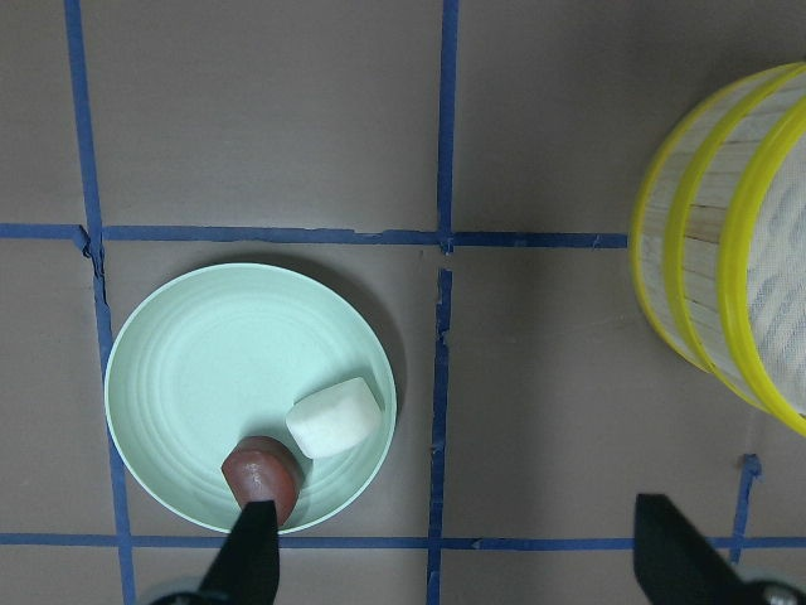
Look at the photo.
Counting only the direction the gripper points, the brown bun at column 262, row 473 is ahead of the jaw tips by 23cm.
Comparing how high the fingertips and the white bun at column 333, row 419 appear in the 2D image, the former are lower.
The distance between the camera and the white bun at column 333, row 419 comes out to 39cm.
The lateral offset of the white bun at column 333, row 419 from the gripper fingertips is 6cm to the left.
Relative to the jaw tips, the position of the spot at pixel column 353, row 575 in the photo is lower.
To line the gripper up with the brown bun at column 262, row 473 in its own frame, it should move 11cm to the left and 8cm down.
